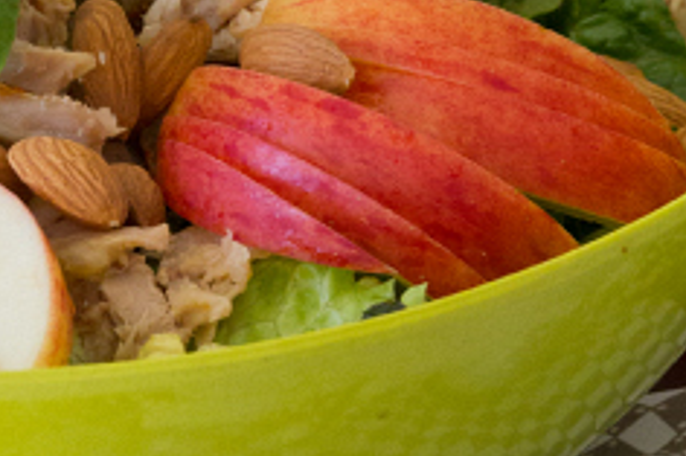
The camera sees the apple slice with red skin @ (379, 167) at a depth of 62.2 centimetres.
The direct distance between the apple slice with red skin @ (379, 167) and the green lettuce leaf @ (306, 300) works out to 2.9 centimetres.
Along the camera's viewing axis, the green lettuce leaf @ (306, 300) is 62.8 centimetres out.
The actual distance between the point at (1, 454) and the point at (233, 152) is close to 11.0 centimetres.
The estimated distance from the point at (184, 219) to the point at (312, 59) is 4.0 centimetres.
Checking the point at (1, 454) against the point at (312, 59), the one with less depth is the point at (1, 454).
The point at (184, 219) has a depth from the camera of 65.0 centimetres.
